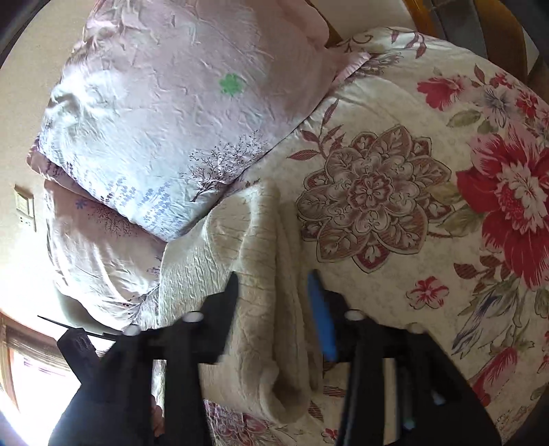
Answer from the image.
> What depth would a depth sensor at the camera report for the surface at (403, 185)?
14.1 cm
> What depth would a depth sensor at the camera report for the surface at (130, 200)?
25.4 cm
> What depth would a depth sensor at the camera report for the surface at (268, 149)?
26.5 cm
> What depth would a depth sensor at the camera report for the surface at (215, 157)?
23.7 cm
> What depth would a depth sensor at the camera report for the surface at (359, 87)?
19.9 cm
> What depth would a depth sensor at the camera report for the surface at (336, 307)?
8.5 cm
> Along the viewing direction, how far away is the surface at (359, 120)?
18.9 cm
